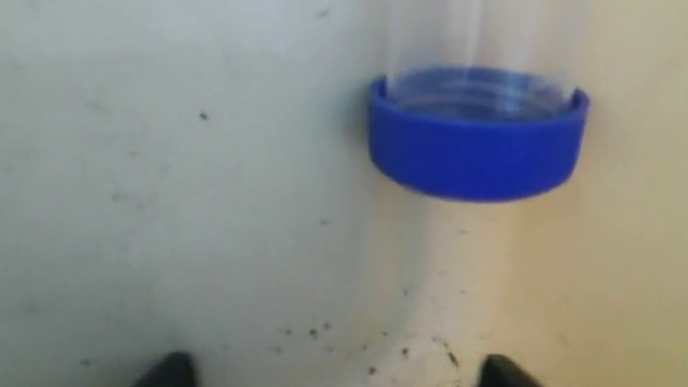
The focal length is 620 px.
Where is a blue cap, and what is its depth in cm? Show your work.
Pixel: (450, 158)
Endpoints: (368, 135), (580, 149)
Apparent size = sqrt((580 - 368)^2 + (149 - 135)^2) = 212 px
Real size ≈ 3.3 cm
Depth = focal length * real size / apparent size = 620 * 3.3 / 212 = 9.7 cm
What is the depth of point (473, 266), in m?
0.135
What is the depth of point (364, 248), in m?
0.123
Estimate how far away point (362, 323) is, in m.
0.135
